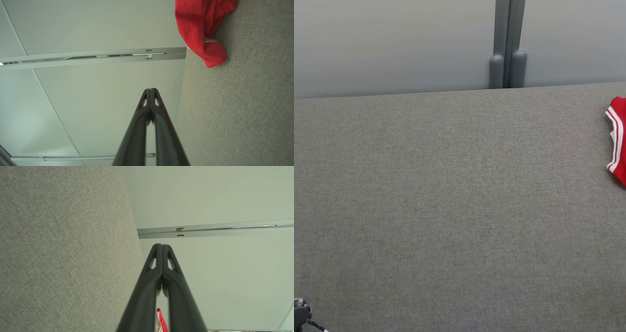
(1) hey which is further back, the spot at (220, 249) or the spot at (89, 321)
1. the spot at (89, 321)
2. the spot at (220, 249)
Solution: 2.
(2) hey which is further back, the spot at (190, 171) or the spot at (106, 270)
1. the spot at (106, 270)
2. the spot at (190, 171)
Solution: 2.
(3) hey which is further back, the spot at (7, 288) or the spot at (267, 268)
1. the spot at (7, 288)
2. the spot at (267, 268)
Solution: 2.
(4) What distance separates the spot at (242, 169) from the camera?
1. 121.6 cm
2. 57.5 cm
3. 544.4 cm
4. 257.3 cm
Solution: 2.
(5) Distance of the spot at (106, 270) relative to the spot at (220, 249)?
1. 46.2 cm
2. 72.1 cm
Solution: 2.
